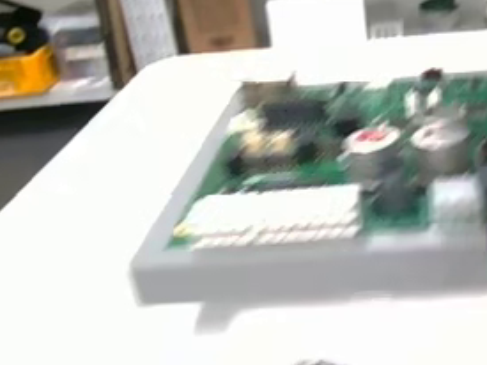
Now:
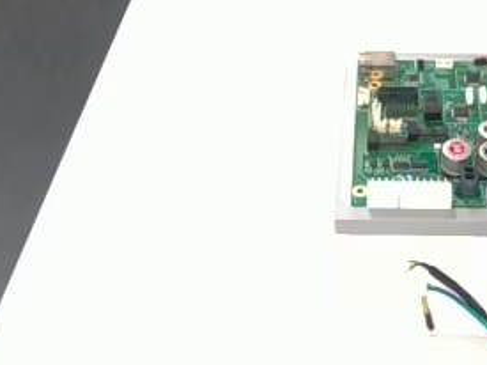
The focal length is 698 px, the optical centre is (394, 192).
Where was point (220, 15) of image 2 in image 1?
[151, 162]
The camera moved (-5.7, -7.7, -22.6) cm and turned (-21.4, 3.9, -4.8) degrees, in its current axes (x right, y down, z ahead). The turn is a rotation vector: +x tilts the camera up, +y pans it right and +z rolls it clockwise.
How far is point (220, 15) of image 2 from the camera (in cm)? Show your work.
Same point in image 1: (151, 162)
Lens distortion: small
Without the rotation = (151, 162) rotated by (21.4, -3.9, 4.8) degrees = (84, -148)
Shift in y = -148 - 15 = -163 px
Pixels from centre = -148 - 192 = -340 px
Depth = (focal length * move down - pixels from centre * move ahead) / shift = (698 * (-7.7) - (-340) * (-22.6)) / (-163) = (-5374.6 - 7684) / (-163) = -13058.6 / (-163) = 80.1 cm
